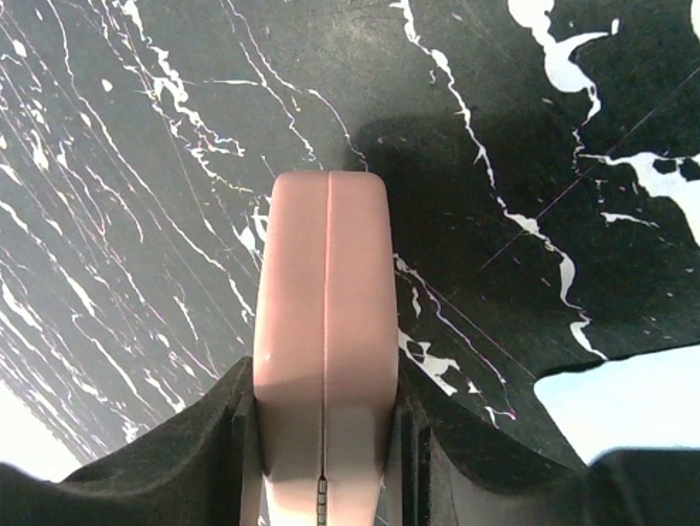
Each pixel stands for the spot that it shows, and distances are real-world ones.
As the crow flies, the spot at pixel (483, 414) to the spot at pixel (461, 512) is 0.135m.
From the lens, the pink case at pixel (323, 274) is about 0.113m away.
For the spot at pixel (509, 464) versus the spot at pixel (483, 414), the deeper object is the spot at pixel (483, 414).
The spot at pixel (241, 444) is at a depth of 0.097m.
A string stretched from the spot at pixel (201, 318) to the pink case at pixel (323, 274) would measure 0.166m.
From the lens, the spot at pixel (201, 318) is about 0.264m away.
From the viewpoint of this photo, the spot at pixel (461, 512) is 0.063m away.
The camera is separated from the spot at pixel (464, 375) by 0.186m.
